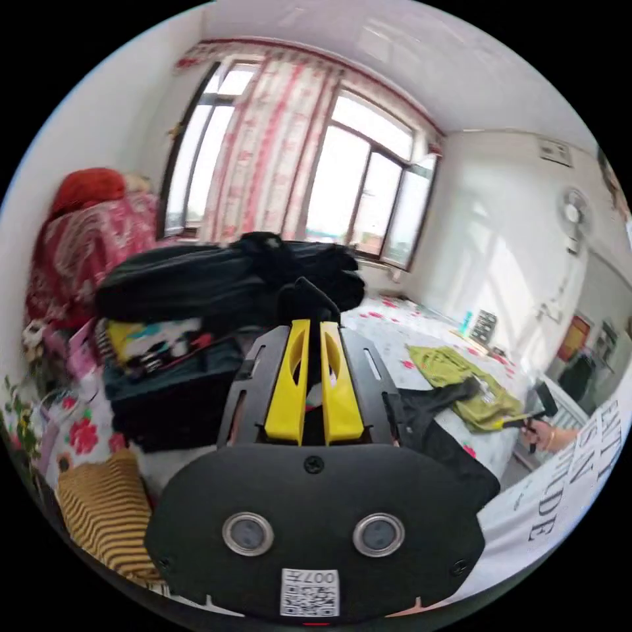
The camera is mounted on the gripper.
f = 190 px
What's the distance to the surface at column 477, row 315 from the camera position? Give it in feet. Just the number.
4.6
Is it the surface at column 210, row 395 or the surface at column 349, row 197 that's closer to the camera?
surface at column 210, row 395
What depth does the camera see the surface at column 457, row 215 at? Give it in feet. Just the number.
4.8
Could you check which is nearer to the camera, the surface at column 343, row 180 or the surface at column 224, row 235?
surface at column 224, row 235
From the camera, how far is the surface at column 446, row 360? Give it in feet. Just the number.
3.0
